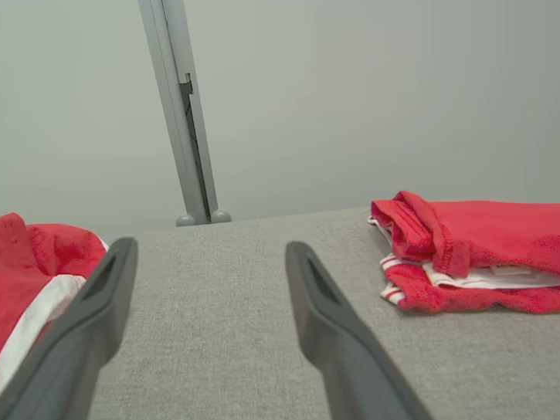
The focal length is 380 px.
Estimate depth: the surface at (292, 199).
74.3 centimetres

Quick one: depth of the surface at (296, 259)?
10.1 centimetres

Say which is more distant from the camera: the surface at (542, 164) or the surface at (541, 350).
The surface at (542, 164)

